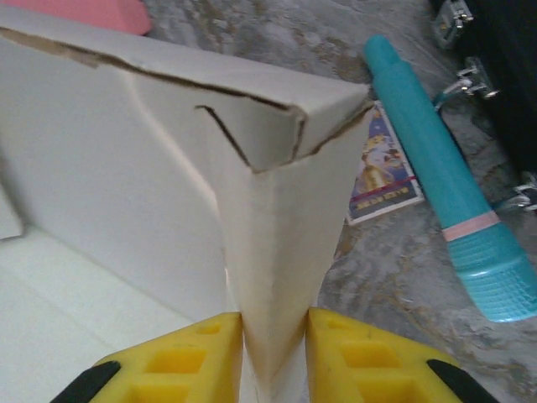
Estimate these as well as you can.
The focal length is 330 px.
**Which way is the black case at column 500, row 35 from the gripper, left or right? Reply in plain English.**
Relative to the gripper, the black case at column 500, row 35 is on the right.

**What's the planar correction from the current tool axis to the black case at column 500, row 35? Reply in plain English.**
The sideways and vertical offset from the gripper's axis to the black case at column 500, row 35 is 0.152 m right and 0.080 m up.

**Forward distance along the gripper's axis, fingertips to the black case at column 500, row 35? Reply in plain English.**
Measured along the approach axis, the fingertips are short of the black case at column 500, row 35 by 0.170 m.

